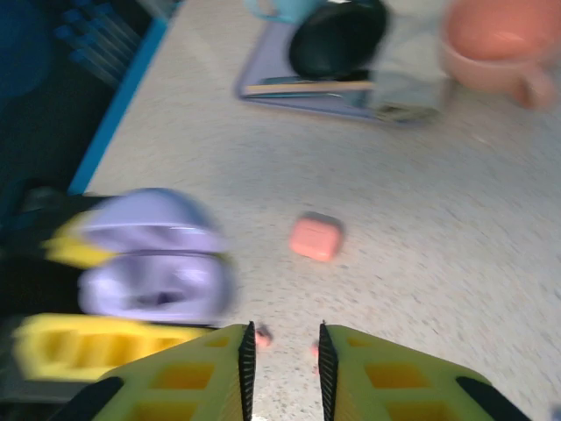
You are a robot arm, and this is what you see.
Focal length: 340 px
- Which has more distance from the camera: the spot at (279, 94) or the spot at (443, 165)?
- The spot at (279, 94)
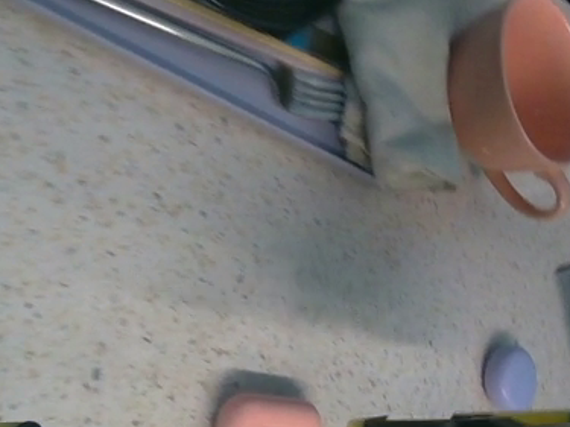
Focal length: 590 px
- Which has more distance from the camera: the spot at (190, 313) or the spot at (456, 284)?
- The spot at (456, 284)
